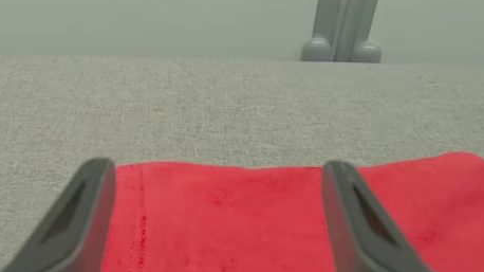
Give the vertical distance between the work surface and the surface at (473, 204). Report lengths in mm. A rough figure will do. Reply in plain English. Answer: It's 0 mm up.
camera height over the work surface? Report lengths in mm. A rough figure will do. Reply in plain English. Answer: The camera is at 192 mm.
